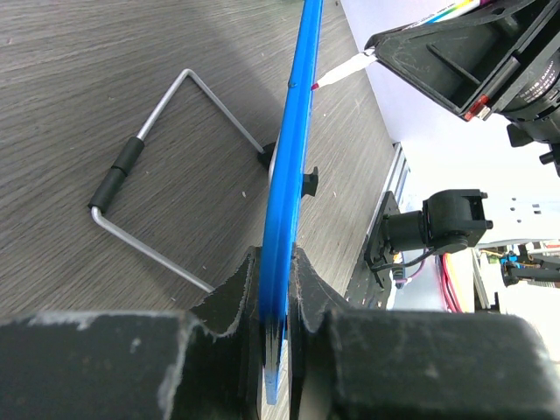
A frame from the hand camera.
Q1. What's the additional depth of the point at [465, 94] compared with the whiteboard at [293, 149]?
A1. Around 15.8 cm

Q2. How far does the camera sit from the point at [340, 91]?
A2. Around 55.7 cm

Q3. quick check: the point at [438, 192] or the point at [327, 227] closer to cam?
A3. The point at [327, 227]

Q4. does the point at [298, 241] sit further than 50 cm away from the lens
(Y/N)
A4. N

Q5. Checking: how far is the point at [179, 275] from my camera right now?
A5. Around 23.1 cm

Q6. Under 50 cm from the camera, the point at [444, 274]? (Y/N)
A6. N

